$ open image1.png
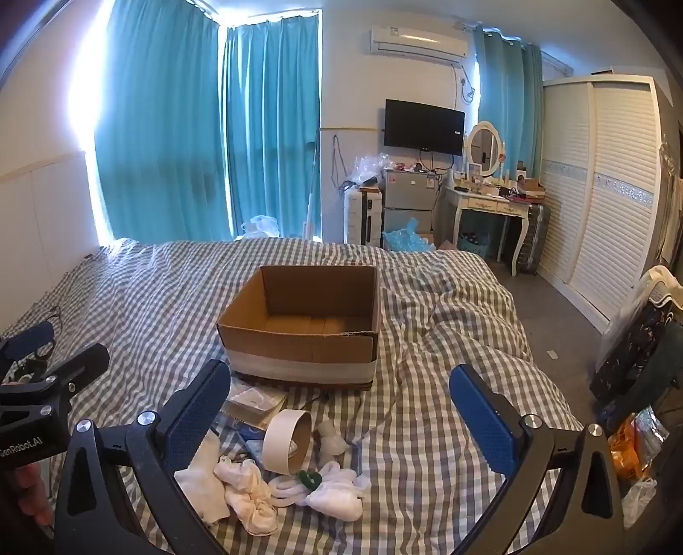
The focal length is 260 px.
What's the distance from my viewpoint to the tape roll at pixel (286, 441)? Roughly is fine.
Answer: 0.24 metres
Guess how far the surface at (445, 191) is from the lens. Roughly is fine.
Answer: 2.08 metres
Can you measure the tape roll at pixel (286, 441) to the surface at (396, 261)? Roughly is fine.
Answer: 0.56 metres
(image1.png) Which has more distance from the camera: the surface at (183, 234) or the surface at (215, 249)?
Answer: the surface at (183, 234)
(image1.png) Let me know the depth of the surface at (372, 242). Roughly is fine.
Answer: 2.06 metres
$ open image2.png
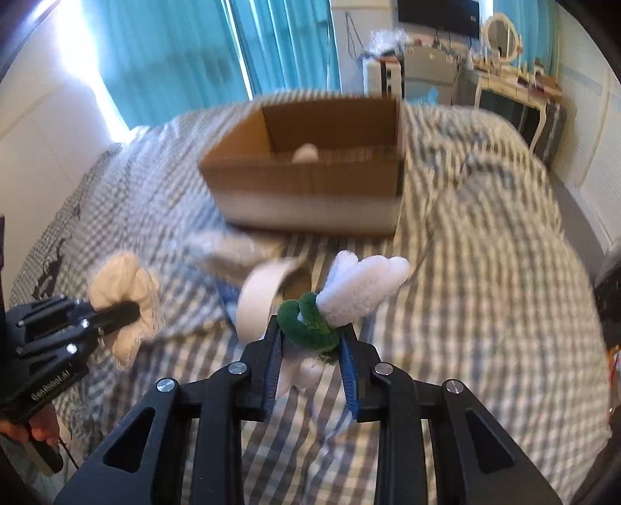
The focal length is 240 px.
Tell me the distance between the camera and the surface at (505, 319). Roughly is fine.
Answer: 0.18 metres
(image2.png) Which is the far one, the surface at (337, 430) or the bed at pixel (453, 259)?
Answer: the bed at pixel (453, 259)
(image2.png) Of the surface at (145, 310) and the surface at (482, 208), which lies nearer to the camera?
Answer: the surface at (145, 310)
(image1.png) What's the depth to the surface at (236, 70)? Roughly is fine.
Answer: 1.68 metres
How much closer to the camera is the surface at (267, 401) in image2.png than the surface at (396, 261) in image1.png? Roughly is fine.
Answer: 0.64 metres
